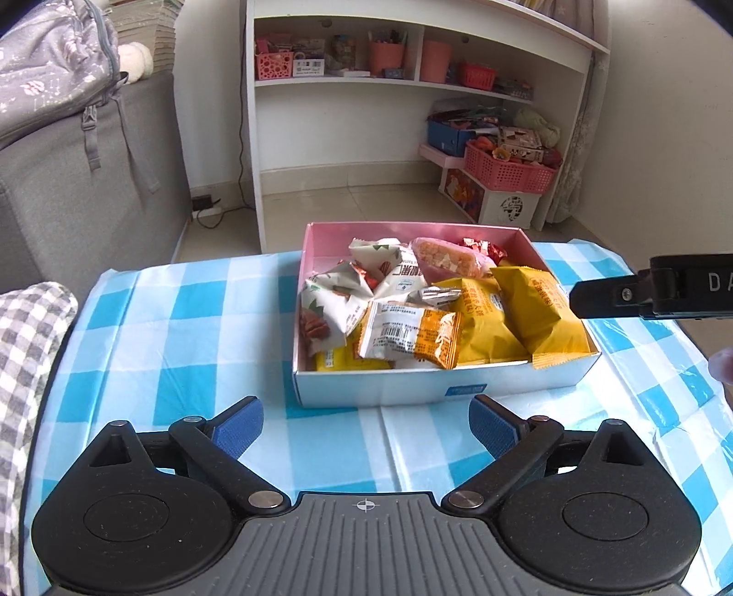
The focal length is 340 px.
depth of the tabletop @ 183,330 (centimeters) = 29
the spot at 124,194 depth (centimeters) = 49
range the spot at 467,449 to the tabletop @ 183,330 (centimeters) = 27
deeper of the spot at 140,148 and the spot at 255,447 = spot at 140,148
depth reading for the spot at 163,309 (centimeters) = 31
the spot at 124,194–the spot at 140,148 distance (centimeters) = 10
